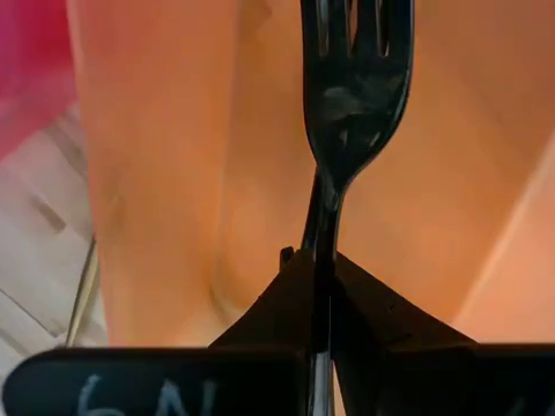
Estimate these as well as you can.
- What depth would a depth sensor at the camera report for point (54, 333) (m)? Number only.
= 0.242
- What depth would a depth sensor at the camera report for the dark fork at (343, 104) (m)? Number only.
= 0.081
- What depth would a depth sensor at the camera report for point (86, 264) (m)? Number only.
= 0.204
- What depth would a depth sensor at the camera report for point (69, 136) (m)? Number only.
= 0.168
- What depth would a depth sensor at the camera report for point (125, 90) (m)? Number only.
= 0.151
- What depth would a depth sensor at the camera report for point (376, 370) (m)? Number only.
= 0.064
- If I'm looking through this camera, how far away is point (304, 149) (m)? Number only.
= 0.139
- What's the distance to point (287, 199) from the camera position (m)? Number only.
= 0.151
